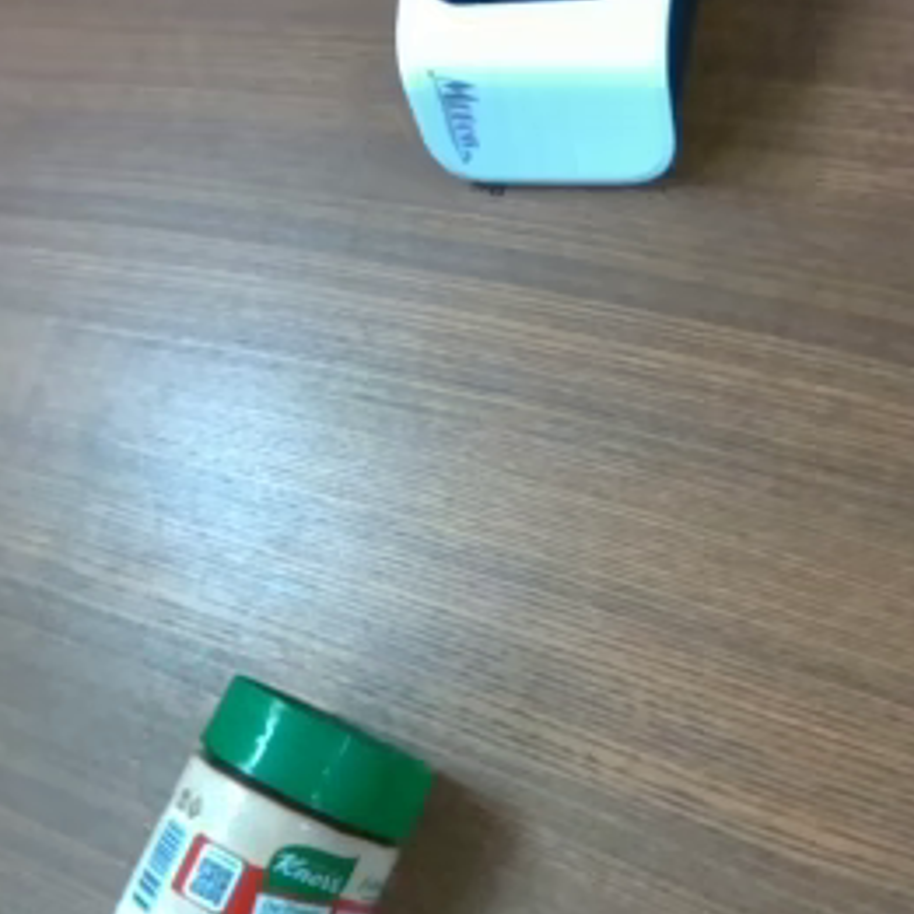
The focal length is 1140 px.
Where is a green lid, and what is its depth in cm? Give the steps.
Pixel: (274, 740)
Edge pixels: (216, 711), (419, 813)
Span in the image = sqrt((419 - 216)**2 + (813 - 711)**2) = 227 px
Physical span ~ 6.3 cm
Depth = focal length * physical span / span in the image = 1140 * 6.3 / 227 = 31.6 cm
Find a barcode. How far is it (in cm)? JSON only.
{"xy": [166, 852], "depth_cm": 30.8}
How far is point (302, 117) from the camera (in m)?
0.448
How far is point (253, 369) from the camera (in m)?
0.422
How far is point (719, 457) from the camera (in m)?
0.358
